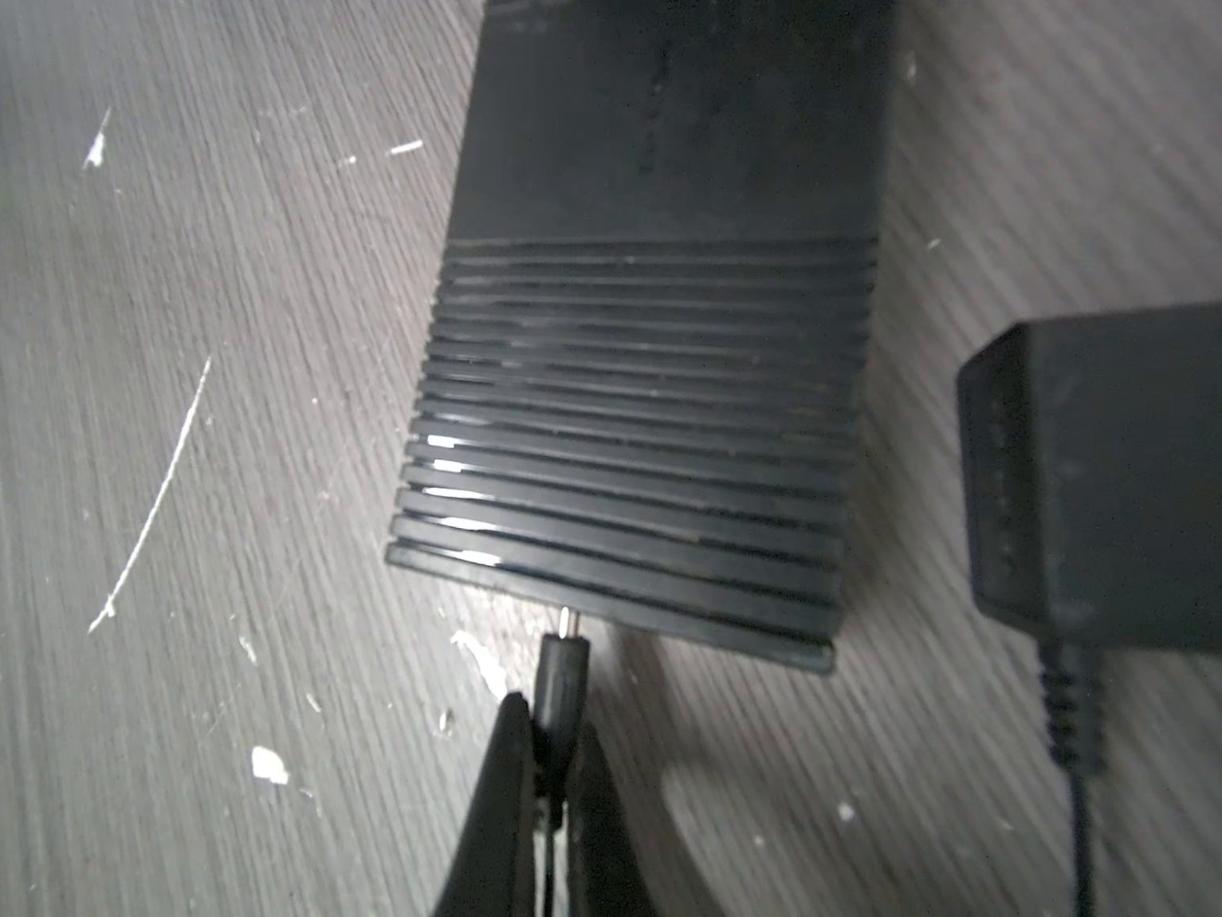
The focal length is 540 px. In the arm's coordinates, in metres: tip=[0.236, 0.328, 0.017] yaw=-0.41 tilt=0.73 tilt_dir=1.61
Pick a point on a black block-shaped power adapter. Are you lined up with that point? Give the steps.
Black block-shaped power adapter: pixel (1168, 472)
Going straight down, the gripper lands at: (570, 748)
Gap right in the picture ≈ 0.077 m
Gap up in the picture ≈ 0.040 m
Picture right, in the arm's axes = (cos(yaw), sin(yaw)) = (cos(-0.41), sin(-0.41)) = (0.917, -0.399)
Picture up, in the arm's axes = (-sin(yaw), cos(yaw)) = (0.399, 0.917)
Move = gap right · picture right + gap up · picture up = 0.077 · (0.917, -0.399) + 0.040 · (0.399, 0.917) = (0.087, 0.006) m
New position = tip + move = (0.236, 0.328) + (0.087, 0.006) = (0.323, 0.334) m
Distance to move = √(0.087² + 0.006²) = 0.087 m
Lined up (within 0.02 m)? 0.087 ≥ 0.02, so no
